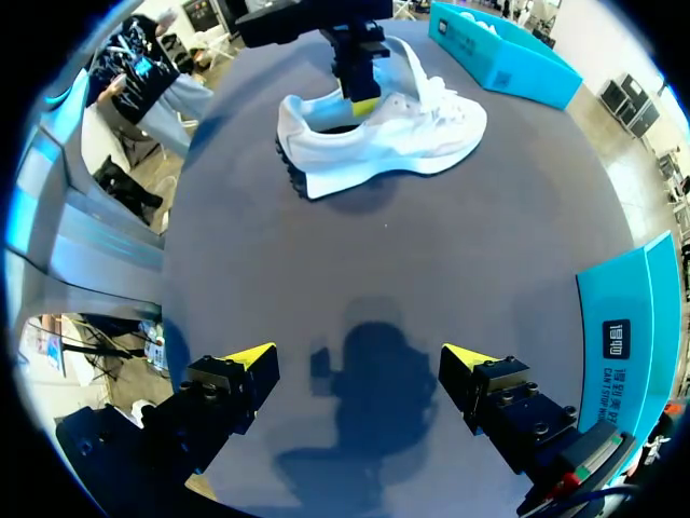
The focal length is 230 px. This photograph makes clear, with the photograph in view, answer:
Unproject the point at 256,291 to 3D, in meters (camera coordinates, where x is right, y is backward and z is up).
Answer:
(-0.126, -0.253, -0.032)

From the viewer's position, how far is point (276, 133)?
1.025ft

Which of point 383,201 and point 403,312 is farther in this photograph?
point 383,201

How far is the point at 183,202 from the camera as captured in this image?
297 millimetres

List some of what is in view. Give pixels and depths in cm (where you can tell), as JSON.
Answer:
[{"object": "shoebox wall", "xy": [636, 334]}, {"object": "shoe", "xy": [409, 128], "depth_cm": 20.5}]

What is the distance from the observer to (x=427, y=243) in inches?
9.98

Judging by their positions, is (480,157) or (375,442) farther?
(480,157)

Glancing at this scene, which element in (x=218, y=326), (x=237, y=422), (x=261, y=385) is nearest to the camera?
(x=237, y=422)

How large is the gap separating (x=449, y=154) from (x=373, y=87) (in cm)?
13.0

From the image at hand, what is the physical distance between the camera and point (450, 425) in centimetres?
20.2

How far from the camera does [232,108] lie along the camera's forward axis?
35.1cm

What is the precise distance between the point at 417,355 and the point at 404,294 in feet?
0.227

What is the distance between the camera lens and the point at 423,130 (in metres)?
0.212

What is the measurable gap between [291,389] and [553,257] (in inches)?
15.21

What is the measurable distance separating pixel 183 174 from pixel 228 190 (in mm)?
154

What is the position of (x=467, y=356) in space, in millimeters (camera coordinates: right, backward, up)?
(45, -82, -38)

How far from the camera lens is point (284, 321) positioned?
0.243 metres

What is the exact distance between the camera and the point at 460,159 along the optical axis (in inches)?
10.31
